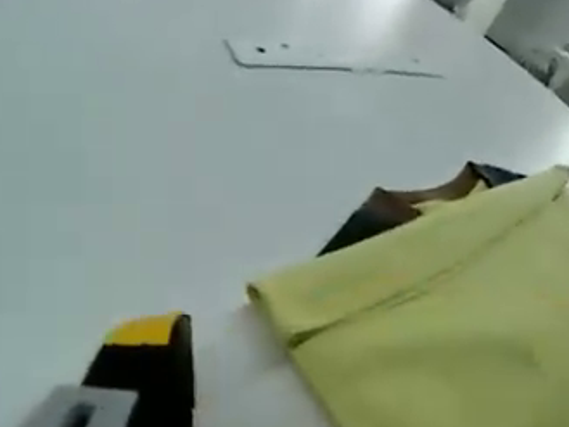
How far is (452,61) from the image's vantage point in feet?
1.664

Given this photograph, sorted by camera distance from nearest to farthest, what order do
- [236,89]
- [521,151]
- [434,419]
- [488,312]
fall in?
[434,419]
[488,312]
[236,89]
[521,151]

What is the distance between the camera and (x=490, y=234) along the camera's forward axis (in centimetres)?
23.1

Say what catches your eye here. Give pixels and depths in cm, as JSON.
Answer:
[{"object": "yellow garment", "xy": [476, 350], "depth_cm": 16.9}, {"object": "wide white table", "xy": [95, 142], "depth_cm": 21.4}]

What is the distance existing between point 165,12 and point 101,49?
0.108m

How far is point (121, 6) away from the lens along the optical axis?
0.339 metres

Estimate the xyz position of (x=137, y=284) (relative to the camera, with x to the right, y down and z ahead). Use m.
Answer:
(-0.074, 0.035, 0.168)

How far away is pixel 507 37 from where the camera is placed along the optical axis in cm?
378.6

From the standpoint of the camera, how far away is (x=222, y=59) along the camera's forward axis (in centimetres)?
31.5

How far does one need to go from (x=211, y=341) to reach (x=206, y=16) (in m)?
0.348

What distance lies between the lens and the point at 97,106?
9.22 inches

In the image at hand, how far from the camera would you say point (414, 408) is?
145 millimetres

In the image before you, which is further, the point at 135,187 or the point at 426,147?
the point at 426,147

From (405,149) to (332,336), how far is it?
0.632 feet

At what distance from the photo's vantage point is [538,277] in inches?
8.65

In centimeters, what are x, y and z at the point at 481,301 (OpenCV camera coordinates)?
(11.6, 5.8, 19.5)

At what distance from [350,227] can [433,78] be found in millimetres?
323

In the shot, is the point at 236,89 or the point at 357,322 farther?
the point at 236,89
